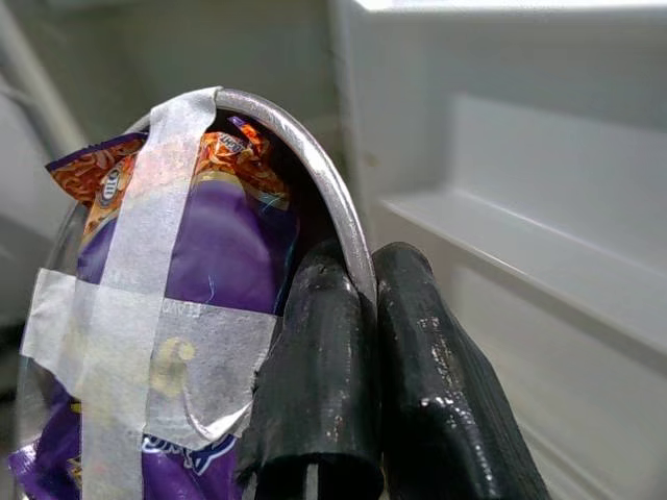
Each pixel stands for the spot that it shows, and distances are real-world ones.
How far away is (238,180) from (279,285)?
0.100ft

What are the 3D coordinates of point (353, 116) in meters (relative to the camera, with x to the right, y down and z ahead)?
(0.020, -0.128, 0.411)

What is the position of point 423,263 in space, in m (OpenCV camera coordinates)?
(0.018, 0.003, 0.086)

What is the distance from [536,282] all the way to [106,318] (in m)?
0.34

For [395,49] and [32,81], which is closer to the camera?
[395,49]

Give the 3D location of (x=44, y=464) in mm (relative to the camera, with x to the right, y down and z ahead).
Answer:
(-89, 67, 132)

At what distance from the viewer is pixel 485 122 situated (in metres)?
0.39

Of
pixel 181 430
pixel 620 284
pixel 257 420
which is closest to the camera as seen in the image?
pixel 257 420

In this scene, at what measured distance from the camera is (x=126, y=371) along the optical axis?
0.361 feet

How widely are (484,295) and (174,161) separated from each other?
1.232 ft

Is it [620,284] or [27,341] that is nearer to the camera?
[27,341]

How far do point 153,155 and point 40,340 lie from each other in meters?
0.09

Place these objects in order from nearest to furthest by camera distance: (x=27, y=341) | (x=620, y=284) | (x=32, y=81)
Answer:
(x=27, y=341) < (x=620, y=284) < (x=32, y=81)

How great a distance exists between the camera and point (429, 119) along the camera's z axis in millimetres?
413

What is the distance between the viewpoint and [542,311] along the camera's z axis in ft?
1.24

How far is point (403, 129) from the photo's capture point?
0.42 metres

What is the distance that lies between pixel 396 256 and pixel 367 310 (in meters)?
0.01

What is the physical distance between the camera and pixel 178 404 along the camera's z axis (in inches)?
4.15

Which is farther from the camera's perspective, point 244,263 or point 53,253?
point 53,253

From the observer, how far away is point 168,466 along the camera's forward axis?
10.4cm

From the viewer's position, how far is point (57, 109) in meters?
0.50

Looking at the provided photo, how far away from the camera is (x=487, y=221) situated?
0.41m
